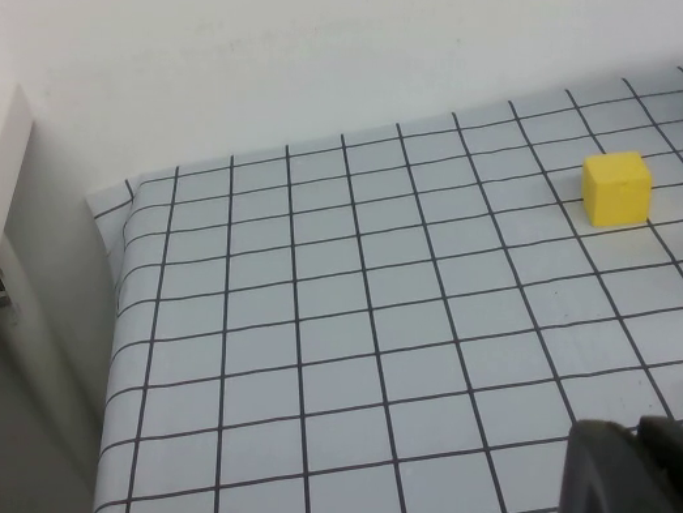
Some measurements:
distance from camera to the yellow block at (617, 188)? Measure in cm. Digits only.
56.0

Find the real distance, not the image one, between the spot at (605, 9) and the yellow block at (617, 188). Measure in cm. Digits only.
22.0

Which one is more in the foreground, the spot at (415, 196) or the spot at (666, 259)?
spot at (666, 259)

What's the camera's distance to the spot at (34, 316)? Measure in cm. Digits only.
74.3

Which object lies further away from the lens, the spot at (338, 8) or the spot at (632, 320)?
spot at (338, 8)

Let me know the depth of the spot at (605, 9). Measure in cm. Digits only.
70.0

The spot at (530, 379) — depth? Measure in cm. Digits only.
47.9

